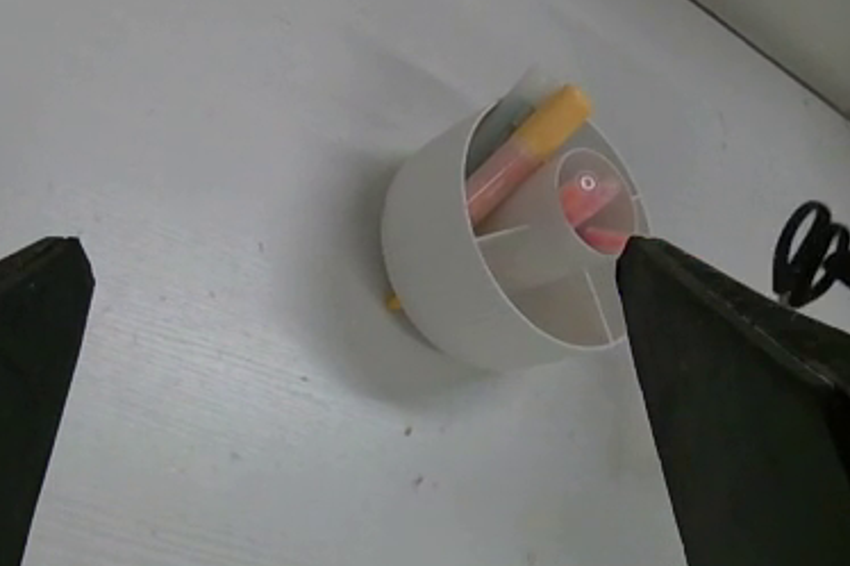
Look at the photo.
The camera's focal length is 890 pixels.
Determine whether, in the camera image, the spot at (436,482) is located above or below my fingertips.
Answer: below
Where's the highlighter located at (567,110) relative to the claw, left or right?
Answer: right
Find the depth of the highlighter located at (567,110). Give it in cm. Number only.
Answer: 46.9
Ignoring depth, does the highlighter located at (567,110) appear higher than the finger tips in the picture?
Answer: yes
